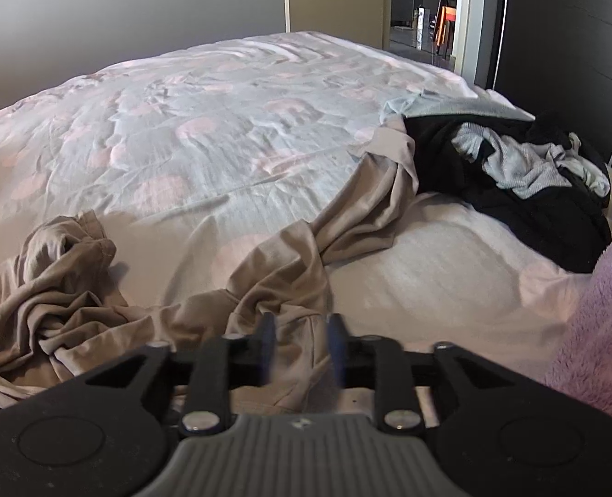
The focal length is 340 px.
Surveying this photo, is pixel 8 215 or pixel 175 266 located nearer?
pixel 175 266

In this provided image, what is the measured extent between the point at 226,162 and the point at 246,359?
0.36m

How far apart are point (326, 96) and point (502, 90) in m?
1.43

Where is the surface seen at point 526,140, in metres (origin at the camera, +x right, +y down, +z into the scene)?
(0.282, -0.136, 0.358)

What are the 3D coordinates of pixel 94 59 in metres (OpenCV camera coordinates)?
(-1.194, -1.056, 1.450)

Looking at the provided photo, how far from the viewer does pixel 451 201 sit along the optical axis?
0.35m

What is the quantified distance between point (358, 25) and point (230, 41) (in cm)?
123.4

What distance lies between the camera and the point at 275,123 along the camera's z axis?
0.50 meters

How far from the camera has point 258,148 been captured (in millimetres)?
439

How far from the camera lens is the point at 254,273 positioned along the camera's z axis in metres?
0.24

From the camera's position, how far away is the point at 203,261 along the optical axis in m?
0.29

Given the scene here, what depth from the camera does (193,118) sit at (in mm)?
525

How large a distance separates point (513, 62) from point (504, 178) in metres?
1.54

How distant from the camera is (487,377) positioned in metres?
0.07

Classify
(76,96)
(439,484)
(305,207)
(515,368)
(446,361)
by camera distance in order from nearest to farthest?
1. (439,484)
2. (446,361)
3. (515,368)
4. (305,207)
5. (76,96)

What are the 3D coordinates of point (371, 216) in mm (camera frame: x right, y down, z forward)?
(58, -28, 300)

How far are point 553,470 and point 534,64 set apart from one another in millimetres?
1807

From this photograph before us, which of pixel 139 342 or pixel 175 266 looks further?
pixel 175 266

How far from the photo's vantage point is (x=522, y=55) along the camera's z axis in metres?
1.23

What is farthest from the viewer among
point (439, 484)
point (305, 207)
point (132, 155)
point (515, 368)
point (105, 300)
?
point (132, 155)

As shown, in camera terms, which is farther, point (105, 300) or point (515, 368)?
point (105, 300)

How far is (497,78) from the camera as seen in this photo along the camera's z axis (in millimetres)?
1436

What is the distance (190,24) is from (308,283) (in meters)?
1.97
